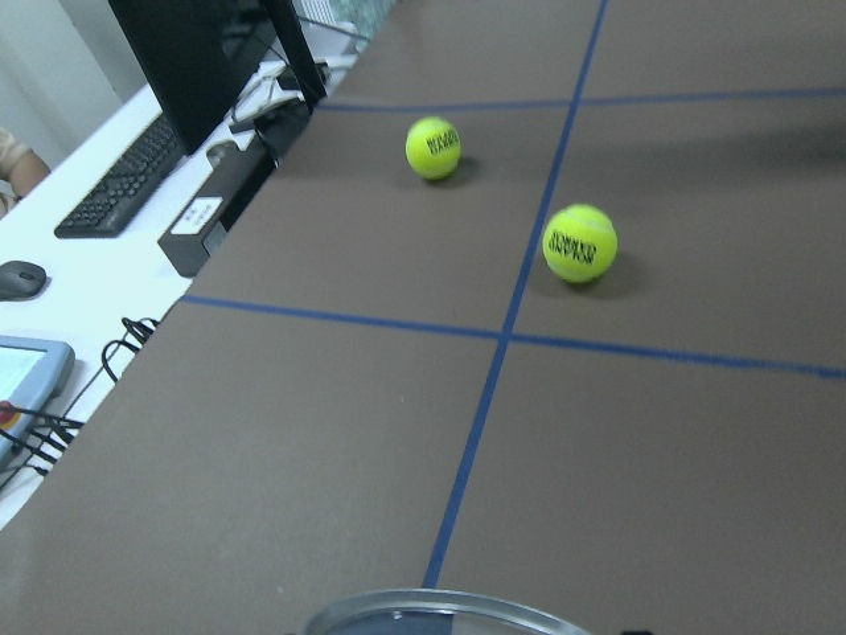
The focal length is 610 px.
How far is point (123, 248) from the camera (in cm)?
102.5
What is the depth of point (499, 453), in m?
0.50
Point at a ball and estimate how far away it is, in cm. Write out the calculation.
Position in the image: (579, 237)
Edges: (563, 210), (596, 276)
Apparent size = √((596 - 563)² + (276 - 210)²) = 74 px
True size ≈ 6.9 cm
Distance = focal length × true size / apparent size = 610 × 6.9 / 74 = 56.9 cm
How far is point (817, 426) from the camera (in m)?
0.45
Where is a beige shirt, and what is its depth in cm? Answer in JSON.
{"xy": [13, 148], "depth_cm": 148.0}
